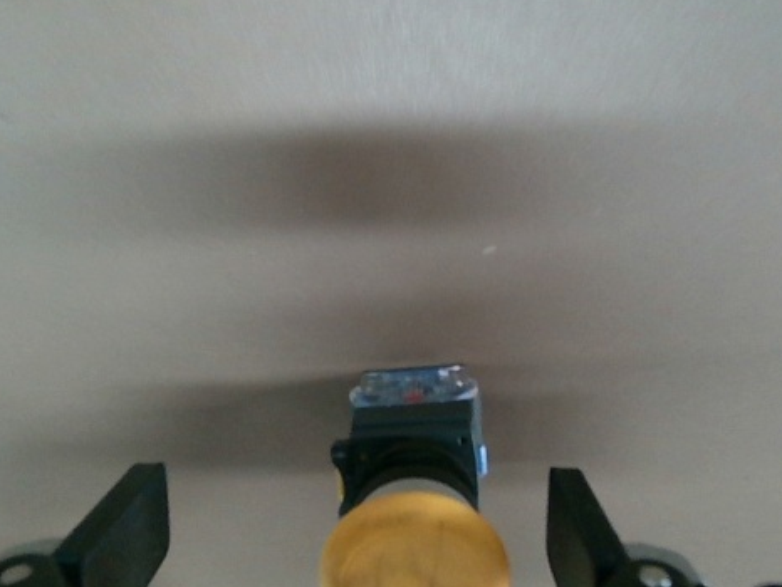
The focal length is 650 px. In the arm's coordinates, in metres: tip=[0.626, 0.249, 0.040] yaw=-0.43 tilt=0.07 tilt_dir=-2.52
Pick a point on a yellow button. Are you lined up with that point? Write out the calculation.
Yellow button: at (415, 574)
Going straight down, the gripper lands at: (364, 485)
Gap right in the image ~ 0.013 m
Gap up in the image ~ 0.002 m
Image right, in the arm's axes = (cos(yaw), sin(yaw)) = (cos(-0.43), sin(-0.43)) = (0.909, -0.417)
Image up, in the arm's axes = (-sin(yaw), cos(yaw)) = (0.417, 0.909)
Move = gap right * image right + gap up * image up = 0.013 * (0.909, -0.417) + 0.002 * (0.417, 0.909) = (0.013, -0.004) m
Goal = tip + move = (0.626, 0.249) + (0.013, -0.004) = (0.639, 0.245) m
Length of the move = sqrt(0.013**2 + (-0.004)**2) = 0.014 m
Lined up (within 0.02 m)? 0.014 < 0.02, so yes
